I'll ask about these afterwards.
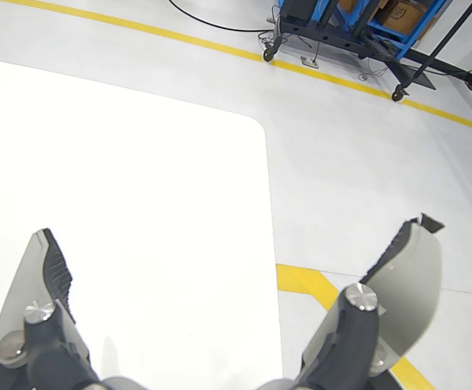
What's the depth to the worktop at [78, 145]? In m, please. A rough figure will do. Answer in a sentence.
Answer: I'd estimate 0.3 metres.
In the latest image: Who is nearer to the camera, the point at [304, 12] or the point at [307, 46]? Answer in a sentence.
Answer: The point at [304, 12] is the nearer one.
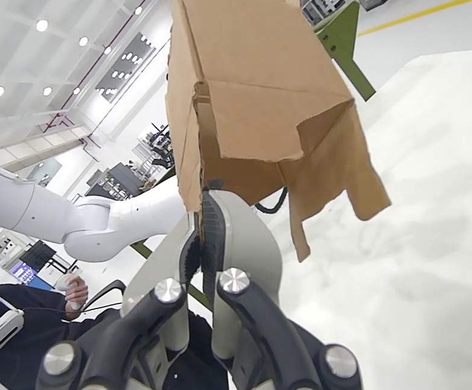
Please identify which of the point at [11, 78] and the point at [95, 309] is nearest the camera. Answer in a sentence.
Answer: The closer one is the point at [95, 309].
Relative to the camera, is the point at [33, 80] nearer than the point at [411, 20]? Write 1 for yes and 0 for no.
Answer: 0
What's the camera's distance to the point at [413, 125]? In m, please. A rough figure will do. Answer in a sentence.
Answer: The point at [413, 125] sits about 0.5 metres away.
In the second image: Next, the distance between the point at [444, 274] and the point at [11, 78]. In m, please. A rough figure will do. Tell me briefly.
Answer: Around 6.6 metres.
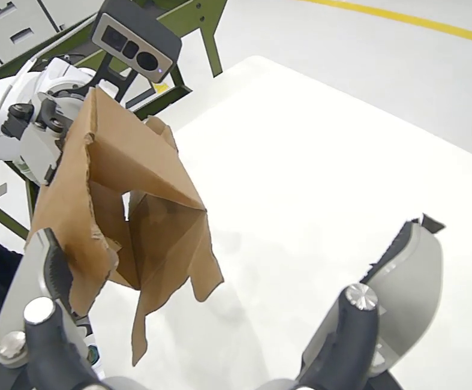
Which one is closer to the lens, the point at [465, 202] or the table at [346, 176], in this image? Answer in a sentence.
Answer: The point at [465, 202] sits closer.
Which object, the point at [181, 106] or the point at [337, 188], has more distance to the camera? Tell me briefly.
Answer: the point at [181, 106]
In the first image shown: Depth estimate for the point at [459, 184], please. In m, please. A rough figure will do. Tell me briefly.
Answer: Around 1.7 metres.
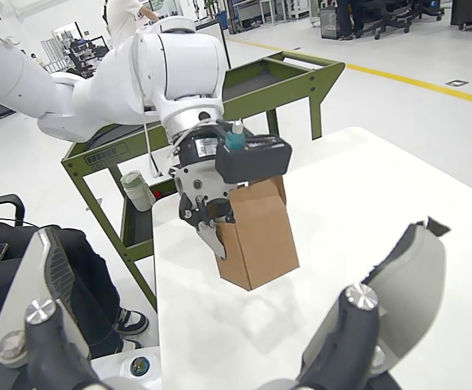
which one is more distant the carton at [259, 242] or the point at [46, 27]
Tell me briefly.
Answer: Probably the point at [46, 27].
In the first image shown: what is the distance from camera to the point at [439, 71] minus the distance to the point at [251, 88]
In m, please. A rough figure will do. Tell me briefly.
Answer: Something like 1.0 metres.
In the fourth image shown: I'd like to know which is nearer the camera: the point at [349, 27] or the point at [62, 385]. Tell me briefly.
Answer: The point at [62, 385].
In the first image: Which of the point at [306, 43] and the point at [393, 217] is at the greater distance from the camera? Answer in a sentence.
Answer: The point at [306, 43] is the more distant one.
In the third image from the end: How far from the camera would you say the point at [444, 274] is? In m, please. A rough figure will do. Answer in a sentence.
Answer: The depth is 0.3 metres.
